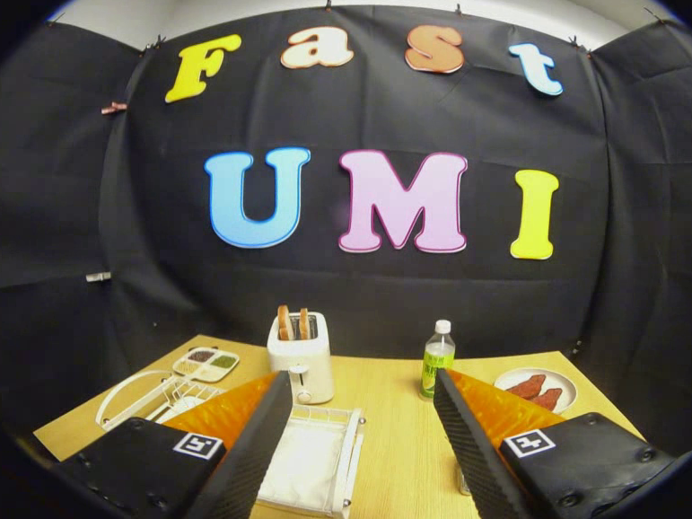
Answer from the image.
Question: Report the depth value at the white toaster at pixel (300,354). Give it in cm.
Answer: 51.5 cm

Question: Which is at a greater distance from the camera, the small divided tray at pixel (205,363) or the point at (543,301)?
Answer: The point at (543,301)

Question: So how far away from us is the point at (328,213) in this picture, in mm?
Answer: 764 mm

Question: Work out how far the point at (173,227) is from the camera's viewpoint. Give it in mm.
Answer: 805 mm

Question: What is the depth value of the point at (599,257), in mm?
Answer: 744 mm

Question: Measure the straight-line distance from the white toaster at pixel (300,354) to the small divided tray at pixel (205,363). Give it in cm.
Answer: 34.1 cm

